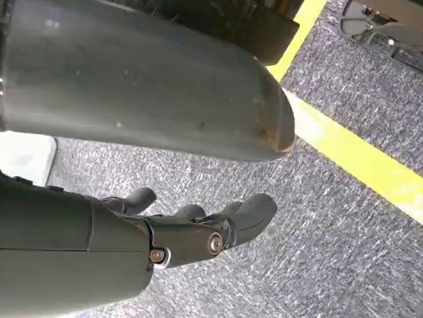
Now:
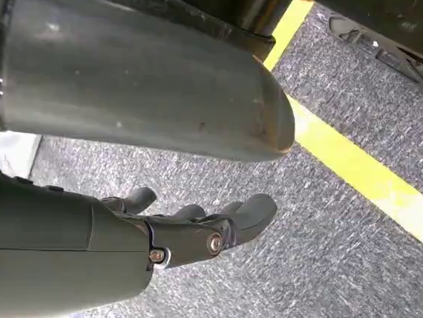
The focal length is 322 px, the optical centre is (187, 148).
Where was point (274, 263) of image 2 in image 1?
[296, 274]
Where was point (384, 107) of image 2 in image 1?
[403, 107]
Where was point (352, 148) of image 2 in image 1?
[372, 151]
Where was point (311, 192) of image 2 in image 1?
[331, 198]
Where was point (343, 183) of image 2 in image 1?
[365, 188]
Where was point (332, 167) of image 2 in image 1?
[352, 172]
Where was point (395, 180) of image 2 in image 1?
[421, 182]
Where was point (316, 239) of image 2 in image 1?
[339, 248]
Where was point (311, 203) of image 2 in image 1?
[332, 210]
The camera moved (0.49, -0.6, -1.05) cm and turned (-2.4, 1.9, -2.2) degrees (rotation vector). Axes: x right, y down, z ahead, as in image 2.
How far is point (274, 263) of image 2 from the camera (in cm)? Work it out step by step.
Same point in image 1: (296, 274)
Lens distortion: small
With the camera's turn undone = (296, 274) rotated by (2.4, -1.9, 2.2) degrees = (278, 261)
Disparity in x = 278 − 274 = 4 px, too small to triangulate
Depth by eye ≈ 66.8 cm
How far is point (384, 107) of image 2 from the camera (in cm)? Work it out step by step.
Same point in image 1: (403, 107)
Lens distortion: small
With the camera's turn undone = (403, 107) rotated by (2.4, -1.9, 2.2) degrees = (391, 102)
Disparity in x = 391 − 384 = 7 px, too small to triangulate
Depth by eye ≈ 51.8 cm
